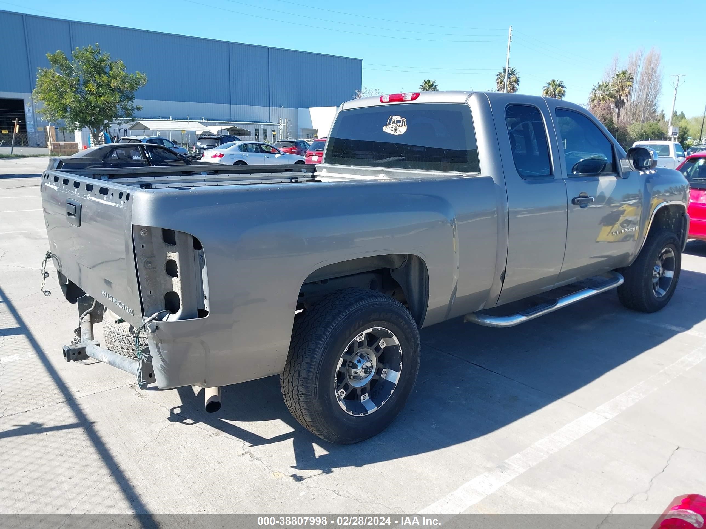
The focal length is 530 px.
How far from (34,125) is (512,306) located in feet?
188

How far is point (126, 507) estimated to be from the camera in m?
2.76

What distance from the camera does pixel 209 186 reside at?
3717mm

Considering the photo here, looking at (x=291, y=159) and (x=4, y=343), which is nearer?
(x=4, y=343)

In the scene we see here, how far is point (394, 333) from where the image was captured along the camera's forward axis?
10.9ft

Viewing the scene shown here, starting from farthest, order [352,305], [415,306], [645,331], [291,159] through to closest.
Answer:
[291,159], [645,331], [415,306], [352,305]

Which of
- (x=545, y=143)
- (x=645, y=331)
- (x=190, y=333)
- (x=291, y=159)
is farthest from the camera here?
(x=291, y=159)

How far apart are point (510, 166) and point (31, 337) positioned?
4517 millimetres

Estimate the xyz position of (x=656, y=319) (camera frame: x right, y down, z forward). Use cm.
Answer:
(333, 61, 582)

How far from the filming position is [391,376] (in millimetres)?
3414

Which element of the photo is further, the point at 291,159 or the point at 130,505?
the point at 291,159

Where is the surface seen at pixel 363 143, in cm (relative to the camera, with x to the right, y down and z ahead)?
(9, -110, 484)

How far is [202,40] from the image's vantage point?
185ft

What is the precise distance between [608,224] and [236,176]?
3.36m

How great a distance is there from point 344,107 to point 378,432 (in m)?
3.14

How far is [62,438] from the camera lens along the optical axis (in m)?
3.37

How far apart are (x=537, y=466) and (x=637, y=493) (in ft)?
1.73

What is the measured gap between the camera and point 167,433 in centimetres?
346

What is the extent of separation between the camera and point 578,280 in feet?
16.3

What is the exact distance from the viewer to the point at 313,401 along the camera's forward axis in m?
2.97

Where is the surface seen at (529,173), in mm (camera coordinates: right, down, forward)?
(1386, -714, 4160)

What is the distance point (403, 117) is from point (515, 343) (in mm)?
2378

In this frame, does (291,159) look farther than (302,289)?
Yes
